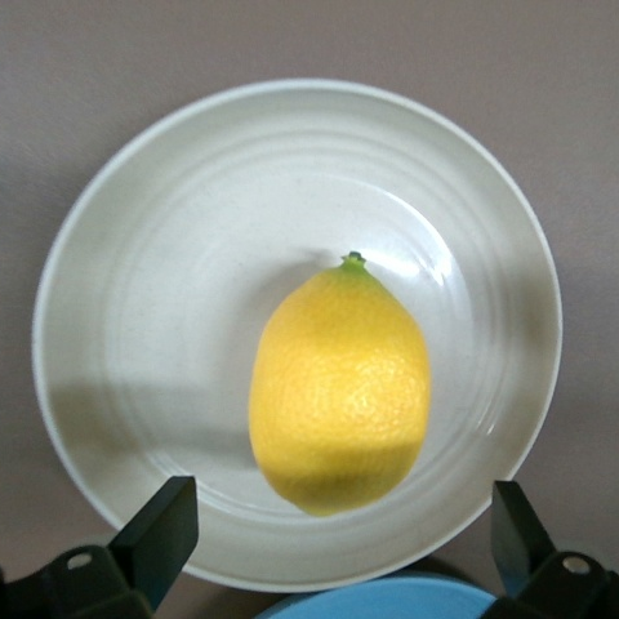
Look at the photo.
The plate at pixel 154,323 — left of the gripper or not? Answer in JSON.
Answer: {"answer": true}
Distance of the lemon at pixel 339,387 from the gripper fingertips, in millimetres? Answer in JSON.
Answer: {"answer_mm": 41}
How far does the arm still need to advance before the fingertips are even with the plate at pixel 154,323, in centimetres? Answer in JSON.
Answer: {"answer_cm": 2.8}
